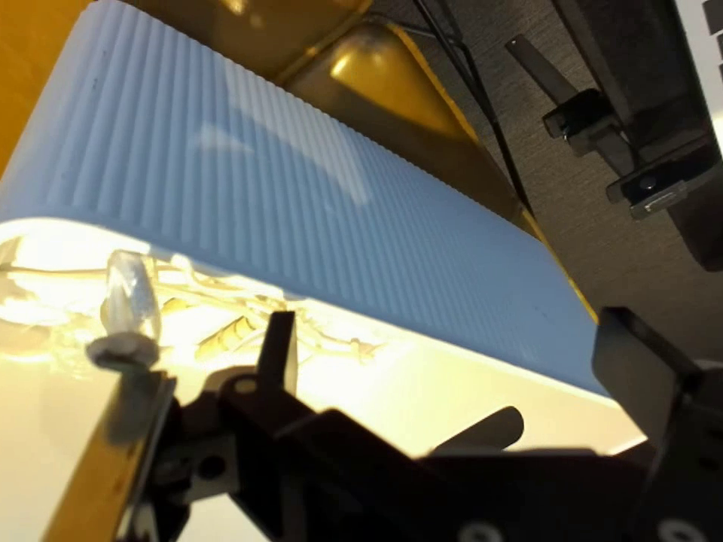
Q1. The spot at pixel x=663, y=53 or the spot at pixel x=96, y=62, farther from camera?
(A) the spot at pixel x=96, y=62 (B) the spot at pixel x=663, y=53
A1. B

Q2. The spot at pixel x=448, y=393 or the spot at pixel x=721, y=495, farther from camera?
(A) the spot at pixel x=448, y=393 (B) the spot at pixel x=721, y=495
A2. A

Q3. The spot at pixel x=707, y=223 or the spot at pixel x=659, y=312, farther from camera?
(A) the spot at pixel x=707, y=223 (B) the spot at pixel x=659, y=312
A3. B

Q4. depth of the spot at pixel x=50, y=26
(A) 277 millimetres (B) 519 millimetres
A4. A

